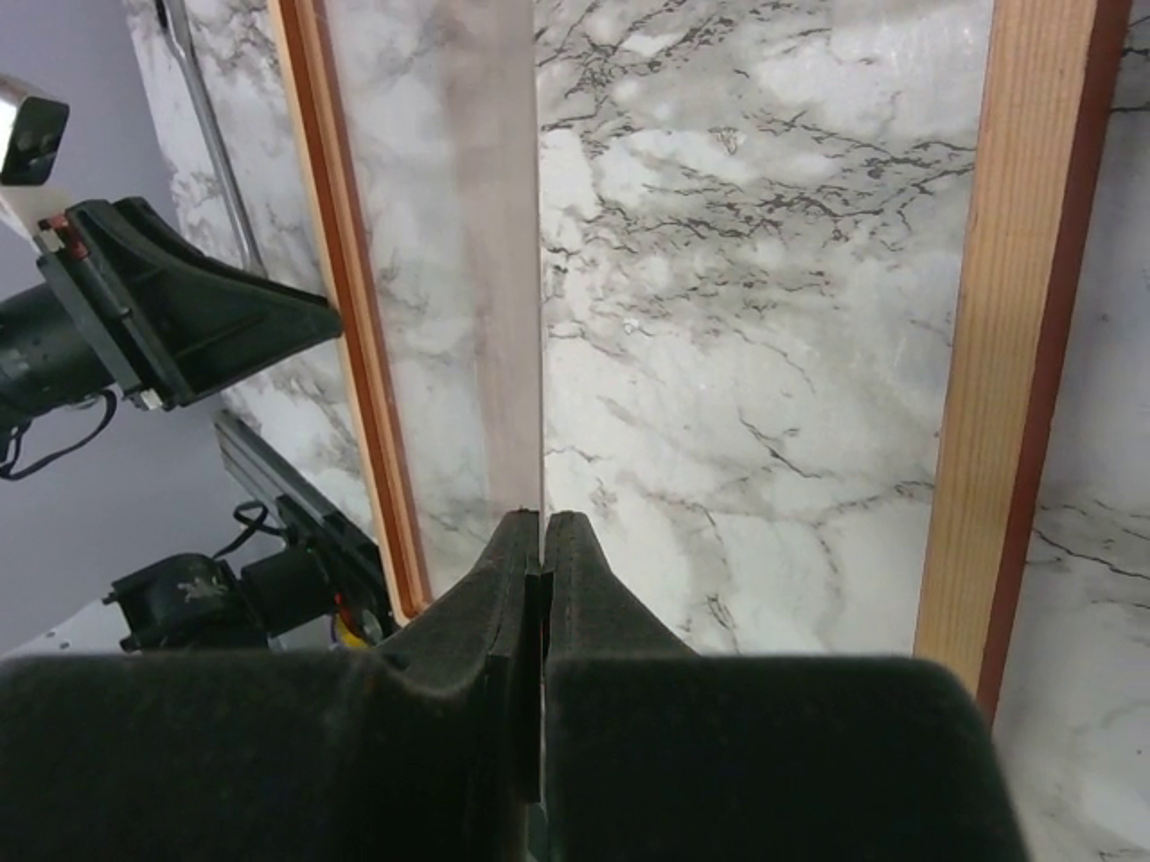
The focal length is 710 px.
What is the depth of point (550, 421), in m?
0.285
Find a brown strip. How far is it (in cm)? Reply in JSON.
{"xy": [1055, 49], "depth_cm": 11.4}
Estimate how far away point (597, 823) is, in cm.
2.9
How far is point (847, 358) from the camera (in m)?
0.178
